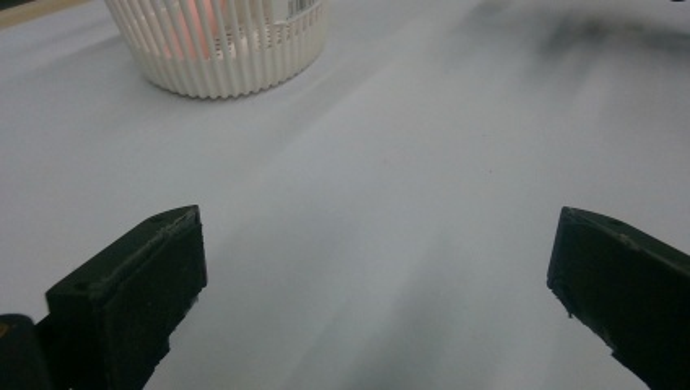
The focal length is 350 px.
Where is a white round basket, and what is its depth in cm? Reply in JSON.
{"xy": [217, 47], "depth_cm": 21.1}
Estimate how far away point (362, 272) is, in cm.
16.8
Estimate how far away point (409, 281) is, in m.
0.166
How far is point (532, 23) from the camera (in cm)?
34.6
